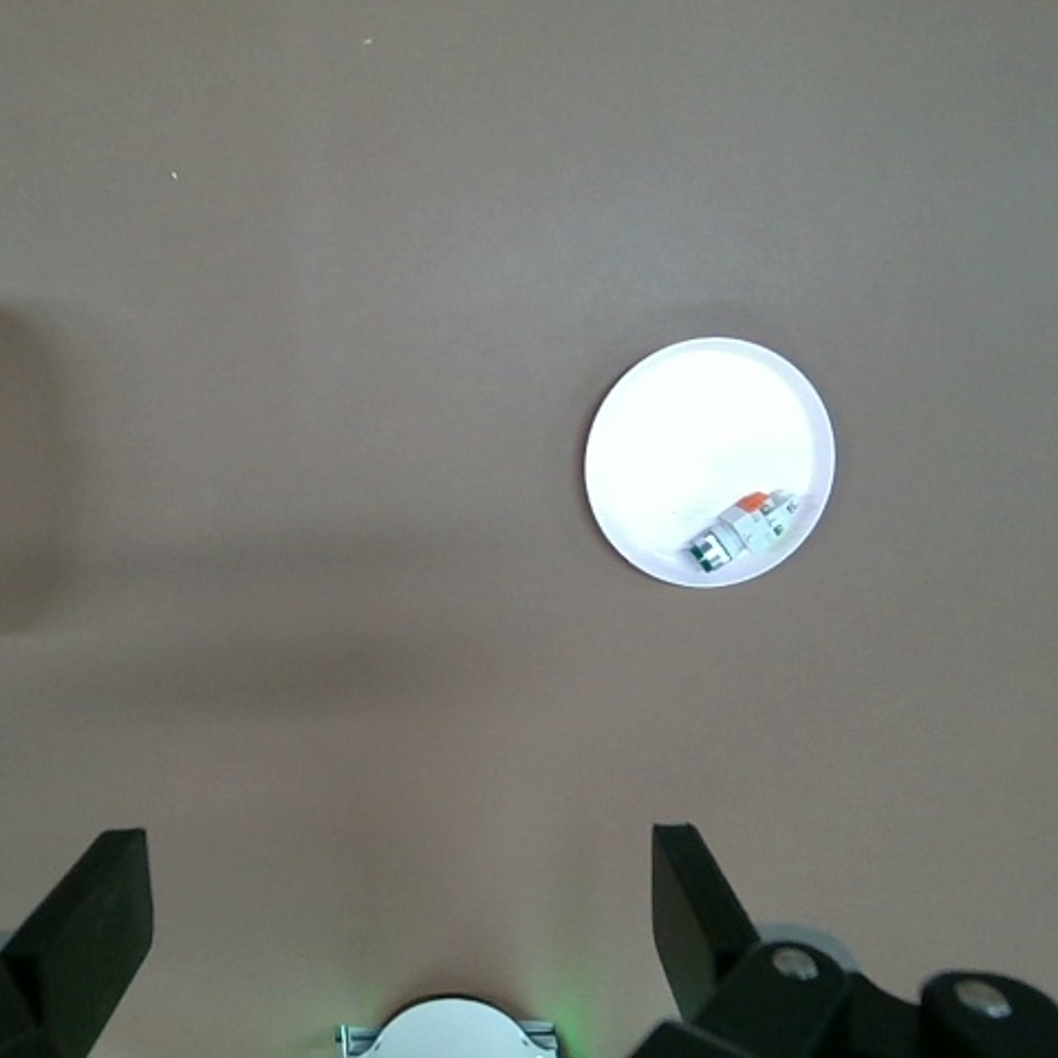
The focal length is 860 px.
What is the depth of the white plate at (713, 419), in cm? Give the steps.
Physical size ≈ 18.6 cm
Opposite edges: (620, 552), (799, 372)
Apparent size = √((799 − 620)² + (552 − 372)²) = 254 px
Distance from the camera = focal length × physical size ÷ apparent size = 860 × 18.6 ÷ 254 = 63.0 cm
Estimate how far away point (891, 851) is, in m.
0.698
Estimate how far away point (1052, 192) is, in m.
0.611
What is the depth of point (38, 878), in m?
0.709
